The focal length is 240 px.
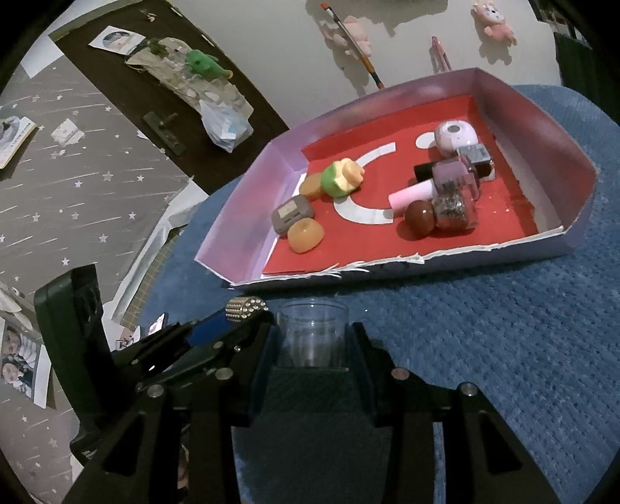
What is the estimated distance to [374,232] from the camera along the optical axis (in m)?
0.200

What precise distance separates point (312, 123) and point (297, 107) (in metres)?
1.260

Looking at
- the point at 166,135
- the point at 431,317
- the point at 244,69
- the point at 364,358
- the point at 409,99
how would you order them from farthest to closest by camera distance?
the point at 244,69
the point at 166,135
the point at 409,99
the point at 431,317
the point at 364,358

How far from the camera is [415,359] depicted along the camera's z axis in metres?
0.126

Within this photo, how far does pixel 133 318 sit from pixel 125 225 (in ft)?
1.009

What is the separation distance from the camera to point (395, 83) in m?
0.916

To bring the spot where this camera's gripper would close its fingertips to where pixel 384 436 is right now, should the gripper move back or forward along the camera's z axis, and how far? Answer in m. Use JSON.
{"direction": "back", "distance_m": 0.022}

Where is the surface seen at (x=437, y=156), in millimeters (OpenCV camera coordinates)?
(133, -119, 203)

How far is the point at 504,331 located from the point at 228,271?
0.250 meters

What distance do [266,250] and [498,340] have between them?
249 mm

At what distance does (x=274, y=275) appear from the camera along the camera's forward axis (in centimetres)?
24.3

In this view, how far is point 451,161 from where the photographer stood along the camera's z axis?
0.144 m

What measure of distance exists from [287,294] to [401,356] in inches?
4.69

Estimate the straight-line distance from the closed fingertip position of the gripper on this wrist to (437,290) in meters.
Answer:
0.086

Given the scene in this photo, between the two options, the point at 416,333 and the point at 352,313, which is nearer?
the point at 416,333

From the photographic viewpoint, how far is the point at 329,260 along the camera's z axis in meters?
0.210

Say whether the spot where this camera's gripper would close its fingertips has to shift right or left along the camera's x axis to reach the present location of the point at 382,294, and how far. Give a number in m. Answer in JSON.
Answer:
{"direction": "right", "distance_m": 0.050}

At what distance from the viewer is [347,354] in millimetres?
113

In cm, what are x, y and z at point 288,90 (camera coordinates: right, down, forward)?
(-13.3, -108.3, 113.8)

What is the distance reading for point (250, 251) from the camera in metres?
0.273

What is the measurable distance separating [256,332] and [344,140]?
0.270 metres

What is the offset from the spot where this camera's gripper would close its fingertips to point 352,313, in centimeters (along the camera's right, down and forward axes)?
(2.9, -0.4, 4.2)

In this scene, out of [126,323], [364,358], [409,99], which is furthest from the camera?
[126,323]

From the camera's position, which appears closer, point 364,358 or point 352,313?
point 364,358

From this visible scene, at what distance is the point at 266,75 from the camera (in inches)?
41.71

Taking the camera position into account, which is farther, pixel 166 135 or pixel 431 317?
pixel 166 135

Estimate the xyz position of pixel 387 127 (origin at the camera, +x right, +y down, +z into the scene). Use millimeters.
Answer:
(98, -183, 255)
